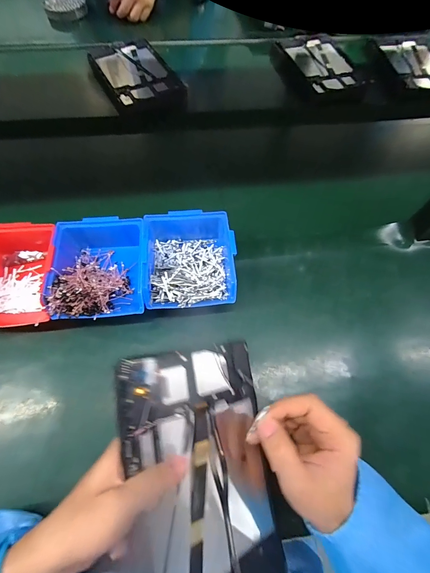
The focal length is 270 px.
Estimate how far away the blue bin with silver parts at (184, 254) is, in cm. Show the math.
Opposite edges: (189, 210), (189, 307)
Real size ≈ 14.4 cm
Apparent size = 307 - 210 = 97 px
Distance from the camera = focal length × real size / apparent size = 270 × 14.4 / 97 = 40.1 cm
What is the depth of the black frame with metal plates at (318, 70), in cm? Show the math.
Opposite edges: (286, 40), (348, 102)
Real size ≈ 22.2 cm
Apparent size = √((348 - 286)² + (102 - 40)²) = 88 px
Distance from the camera = focal length × real size / apparent size = 270 × 22.2 / 88 = 68.1 cm
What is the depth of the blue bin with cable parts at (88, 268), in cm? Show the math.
Opposite edges: (94, 218), (94, 319)
Real size ≈ 14.7 cm
Apparent size = 319 - 218 = 101 px
Distance from the camera = focal length × real size / apparent size = 270 × 14.7 / 101 = 39.3 cm
